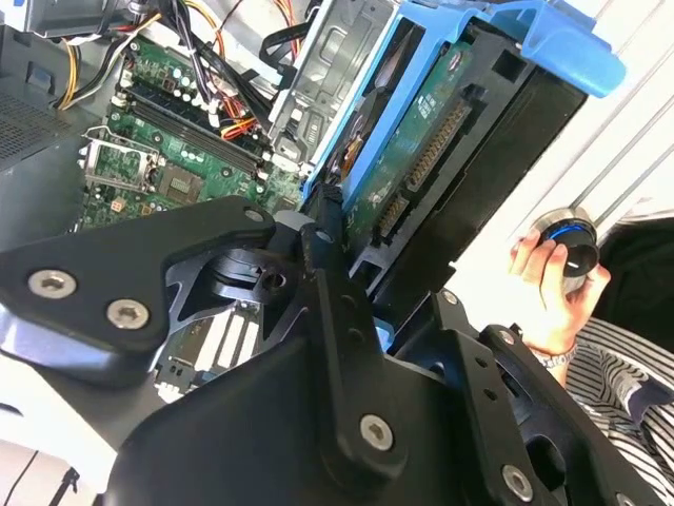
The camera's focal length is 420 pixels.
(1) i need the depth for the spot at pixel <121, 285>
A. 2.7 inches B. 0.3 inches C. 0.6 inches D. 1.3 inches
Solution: A
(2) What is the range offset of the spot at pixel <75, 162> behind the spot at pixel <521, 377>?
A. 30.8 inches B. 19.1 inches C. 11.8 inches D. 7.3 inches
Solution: C
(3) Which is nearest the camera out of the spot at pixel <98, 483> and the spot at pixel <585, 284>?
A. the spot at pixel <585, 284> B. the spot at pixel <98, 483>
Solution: B
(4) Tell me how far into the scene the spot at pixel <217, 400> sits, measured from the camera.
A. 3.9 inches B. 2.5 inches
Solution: B
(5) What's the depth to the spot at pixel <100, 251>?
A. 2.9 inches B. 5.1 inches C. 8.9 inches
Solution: A
